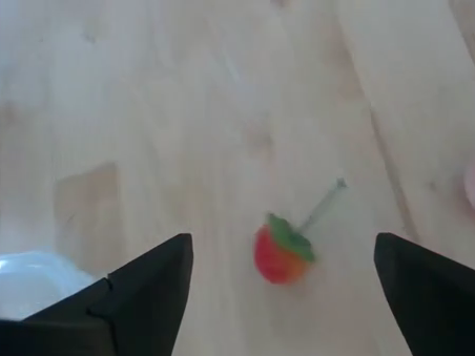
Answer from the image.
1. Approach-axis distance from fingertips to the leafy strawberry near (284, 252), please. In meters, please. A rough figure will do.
0.03
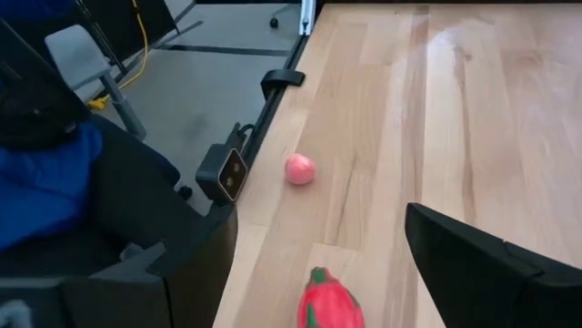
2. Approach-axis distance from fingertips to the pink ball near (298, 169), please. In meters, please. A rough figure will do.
0.18
